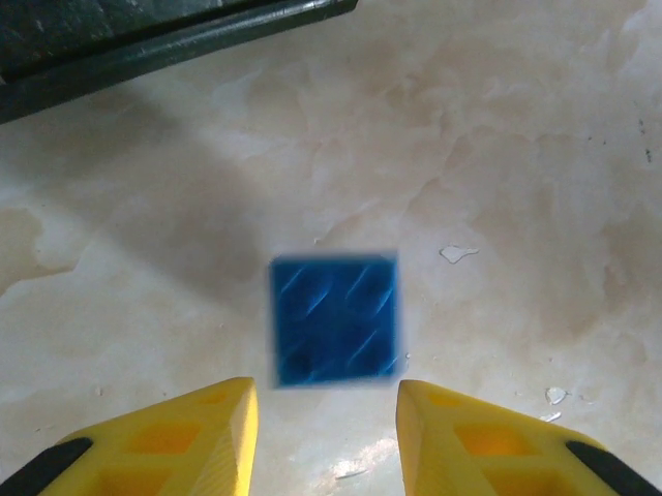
distance from camera to the surface at x=510, y=297? 0.165 m
How far does the surface at x=441, y=377 sit from the surface at x=377, y=148? 0.091 m
Quick one: depth of the surface at x=377, y=148? 0.158 m
How far is the surface at x=260, y=310 from where the picture was taken? 0.142 m
How far does the camera sit from the surface at x=564, y=123? 0.180 m
